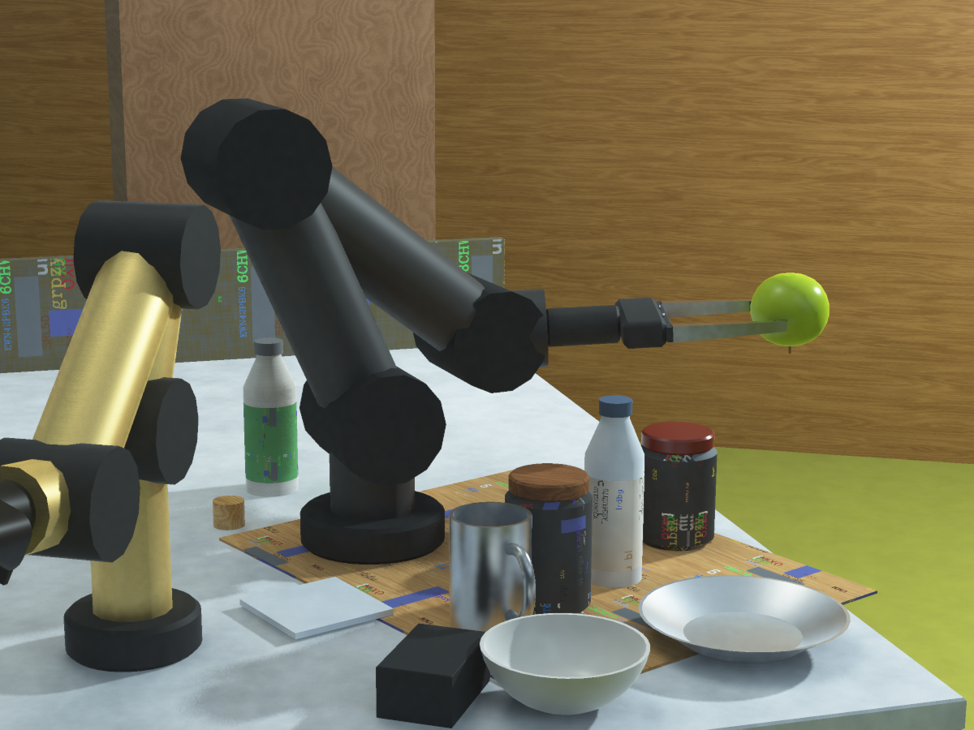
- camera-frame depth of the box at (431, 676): 4 ft.
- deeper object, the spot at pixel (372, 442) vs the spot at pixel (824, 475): The spot at pixel (824, 475).
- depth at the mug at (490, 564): 5 ft.
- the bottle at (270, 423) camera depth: 6 ft.
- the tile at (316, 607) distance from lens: 5 ft.
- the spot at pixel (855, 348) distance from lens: 14 ft.
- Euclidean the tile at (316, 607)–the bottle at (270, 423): 1 ft.
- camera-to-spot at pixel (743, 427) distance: 14 ft.
